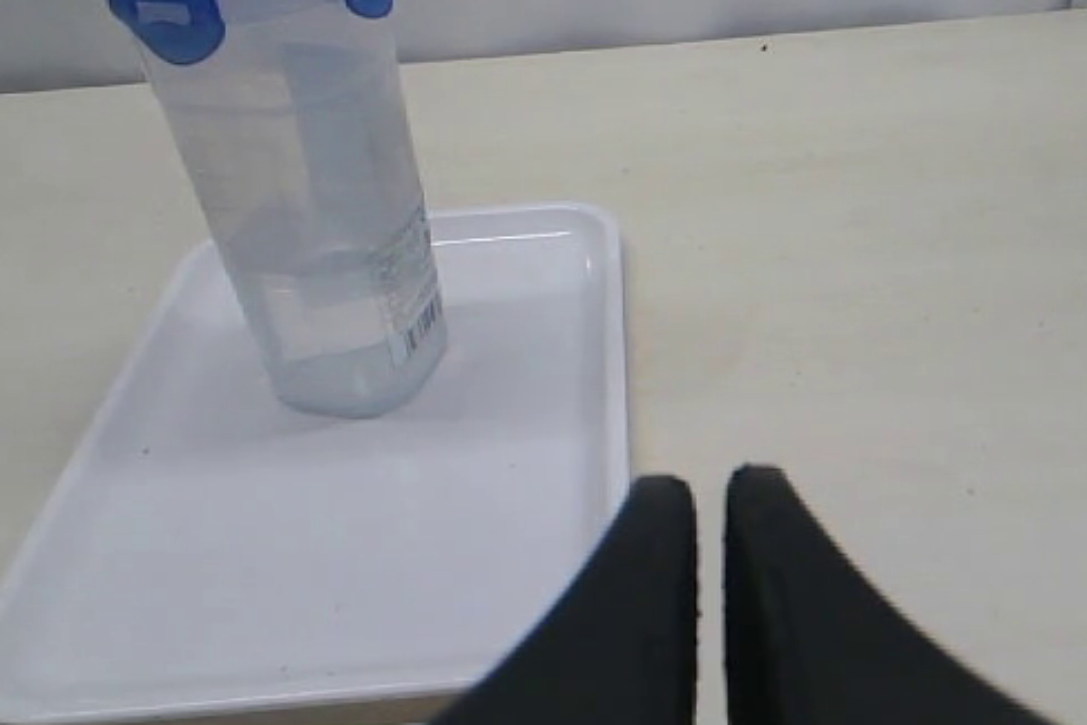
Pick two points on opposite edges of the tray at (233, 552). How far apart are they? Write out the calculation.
Actual size ≈ 19.7 cm
Edges: (54, 488), (626, 437)
Size in the image = √((626 − 54)² + (488 − 437)²) = 574 px
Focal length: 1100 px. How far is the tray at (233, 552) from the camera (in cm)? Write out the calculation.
Distance from the camera = focal length × actual size ÷ size in the image = 1100 × 19.7 ÷ 574 = 37.8 cm
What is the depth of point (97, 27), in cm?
68.5
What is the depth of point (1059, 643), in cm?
32.2
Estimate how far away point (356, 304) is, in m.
0.388
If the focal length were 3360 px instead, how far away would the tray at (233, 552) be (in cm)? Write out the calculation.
Distance from the camera = focal length × actual size ÷ size in the image = 3360 × 19.7 ÷ 574 = 115.3 cm
